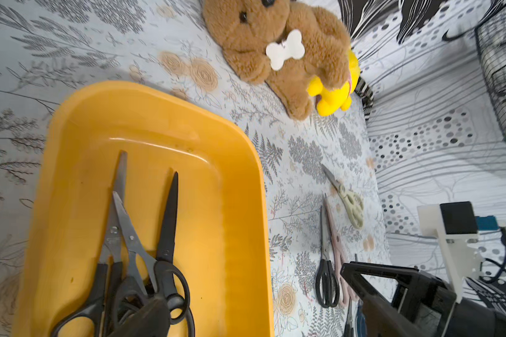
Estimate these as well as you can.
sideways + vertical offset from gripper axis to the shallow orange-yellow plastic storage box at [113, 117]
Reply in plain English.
The sideways and vertical offset from the gripper's axis to the shallow orange-yellow plastic storage box at [113, 117] is 120 millimetres to the left and 59 millimetres up.

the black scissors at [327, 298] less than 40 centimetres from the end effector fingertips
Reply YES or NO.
YES

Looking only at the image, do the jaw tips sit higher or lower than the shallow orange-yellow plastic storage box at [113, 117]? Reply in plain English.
The jaw tips are lower in the image.

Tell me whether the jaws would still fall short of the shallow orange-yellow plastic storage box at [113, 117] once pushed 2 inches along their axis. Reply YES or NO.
YES

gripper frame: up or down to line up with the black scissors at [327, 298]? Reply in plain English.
In the gripper frame, the vertical direction toward the black scissors at [327, 298] is down.

